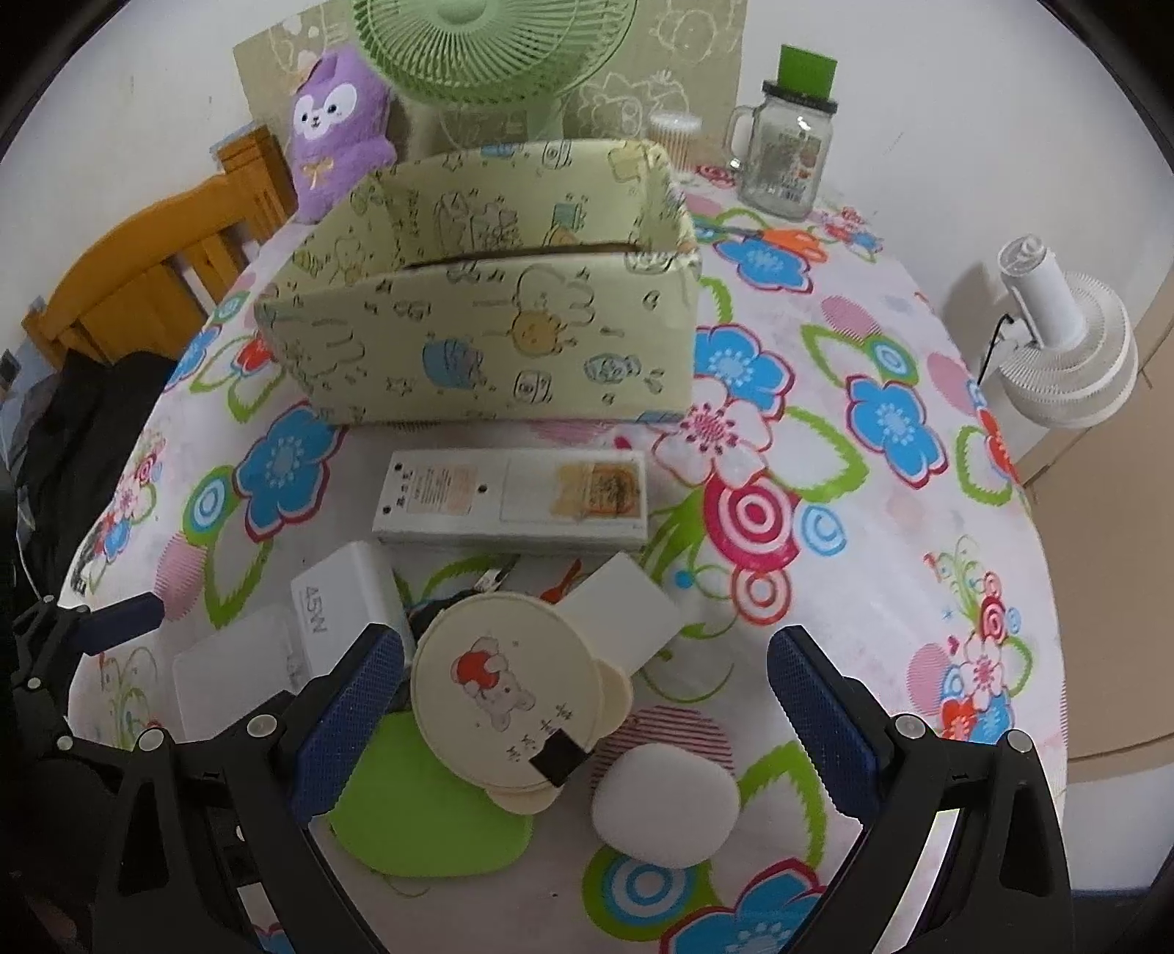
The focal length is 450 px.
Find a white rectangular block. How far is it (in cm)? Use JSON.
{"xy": [628, 605], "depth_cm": 16.4}
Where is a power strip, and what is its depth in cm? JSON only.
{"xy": [513, 500], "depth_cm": 19.0}
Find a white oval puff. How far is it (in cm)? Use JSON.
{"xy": [664, 803], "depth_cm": 13.6}
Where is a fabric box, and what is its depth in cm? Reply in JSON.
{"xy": [499, 344], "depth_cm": 17.7}
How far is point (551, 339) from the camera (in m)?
0.174
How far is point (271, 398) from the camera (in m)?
0.250
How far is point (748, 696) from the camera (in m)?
0.168
